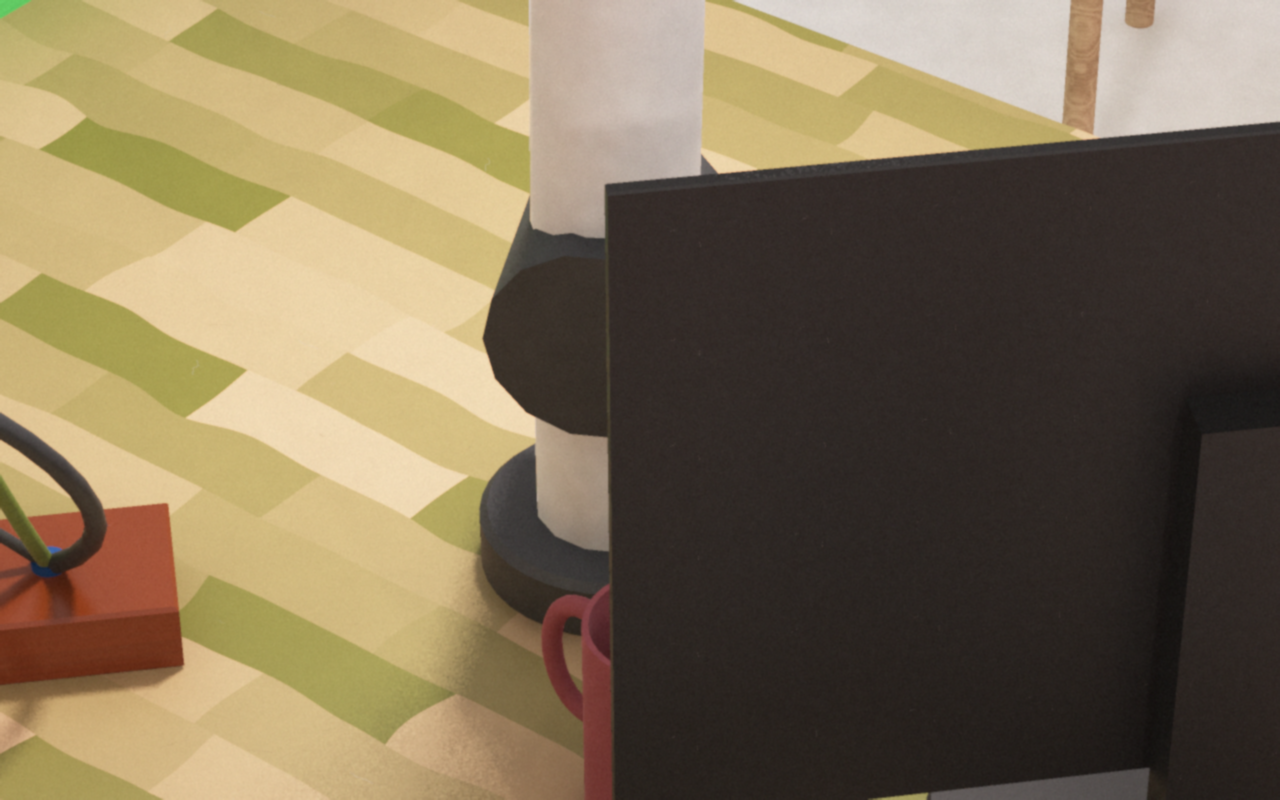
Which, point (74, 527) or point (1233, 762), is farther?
point (74, 527)

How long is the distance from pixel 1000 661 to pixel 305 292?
61.9 cm

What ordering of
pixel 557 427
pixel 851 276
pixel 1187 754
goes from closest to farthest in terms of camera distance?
pixel 851 276
pixel 1187 754
pixel 557 427

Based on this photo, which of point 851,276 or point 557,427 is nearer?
point 851,276

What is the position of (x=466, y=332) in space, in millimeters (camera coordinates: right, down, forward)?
(-95, -37, 2112)

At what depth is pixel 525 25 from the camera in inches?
93.47

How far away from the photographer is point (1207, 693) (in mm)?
1649

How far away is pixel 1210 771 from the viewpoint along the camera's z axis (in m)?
1.676

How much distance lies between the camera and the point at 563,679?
5.951 ft

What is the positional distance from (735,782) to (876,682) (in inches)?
3.04

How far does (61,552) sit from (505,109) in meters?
0.530

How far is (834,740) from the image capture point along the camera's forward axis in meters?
1.666

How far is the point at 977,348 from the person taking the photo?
1.554 meters

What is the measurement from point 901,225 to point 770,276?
5.5 cm

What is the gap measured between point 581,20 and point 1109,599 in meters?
0.349

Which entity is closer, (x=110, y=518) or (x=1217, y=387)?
(x=1217, y=387)

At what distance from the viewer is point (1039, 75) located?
3677 millimetres

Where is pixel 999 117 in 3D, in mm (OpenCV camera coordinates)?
(212, -167, 2286)

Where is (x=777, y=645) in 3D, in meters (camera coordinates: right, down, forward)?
(0.058, 0.103, 1.629)

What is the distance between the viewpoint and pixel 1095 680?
1.670 metres

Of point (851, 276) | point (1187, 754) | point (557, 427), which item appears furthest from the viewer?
point (557, 427)

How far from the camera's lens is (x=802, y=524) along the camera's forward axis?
5.227 ft

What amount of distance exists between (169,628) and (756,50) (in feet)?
2.132
